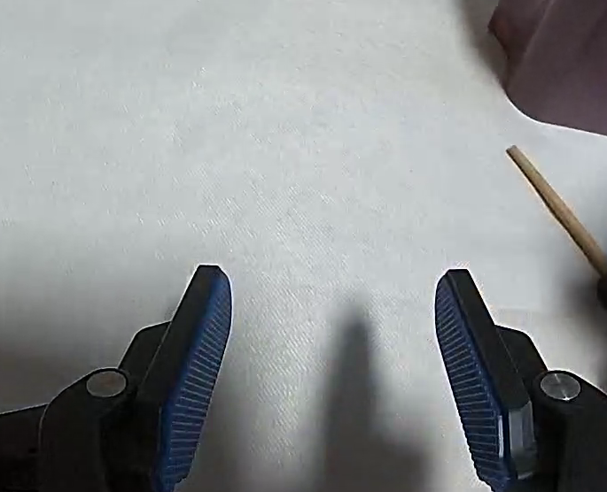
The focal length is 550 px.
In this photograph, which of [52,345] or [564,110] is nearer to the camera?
[52,345]

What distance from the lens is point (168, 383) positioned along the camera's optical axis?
8.5 centimetres

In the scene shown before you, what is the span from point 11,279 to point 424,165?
0.512 ft

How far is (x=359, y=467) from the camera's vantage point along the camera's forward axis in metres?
0.151

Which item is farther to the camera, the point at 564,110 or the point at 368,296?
the point at 564,110

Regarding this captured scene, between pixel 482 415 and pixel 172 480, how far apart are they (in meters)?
0.050

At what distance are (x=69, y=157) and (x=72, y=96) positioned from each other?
3.0cm

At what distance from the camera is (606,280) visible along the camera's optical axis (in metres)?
0.193

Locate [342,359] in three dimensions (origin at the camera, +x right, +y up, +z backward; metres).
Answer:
(0.012, -0.035, -0.166)

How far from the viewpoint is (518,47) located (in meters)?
0.236

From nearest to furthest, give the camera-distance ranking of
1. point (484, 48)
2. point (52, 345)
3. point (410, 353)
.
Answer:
point (52, 345) < point (410, 353) < point (484, 48)

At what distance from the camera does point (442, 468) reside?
154 mm

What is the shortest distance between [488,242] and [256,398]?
0.338 feet

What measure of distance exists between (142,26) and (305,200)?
0.108 m

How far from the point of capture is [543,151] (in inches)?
8.94

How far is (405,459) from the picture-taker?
0.154 metres

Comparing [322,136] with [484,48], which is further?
[484,48]

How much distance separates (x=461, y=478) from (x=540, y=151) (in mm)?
148

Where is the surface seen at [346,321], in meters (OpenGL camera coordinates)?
(0.014, -0.024, -0.173)

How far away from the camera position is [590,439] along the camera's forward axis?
0.069 meters

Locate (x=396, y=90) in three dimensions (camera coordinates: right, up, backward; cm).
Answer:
(4.0, 6.7, -22.7)

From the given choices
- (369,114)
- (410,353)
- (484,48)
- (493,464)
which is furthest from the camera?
(484,48)

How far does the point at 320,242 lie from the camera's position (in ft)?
0.604
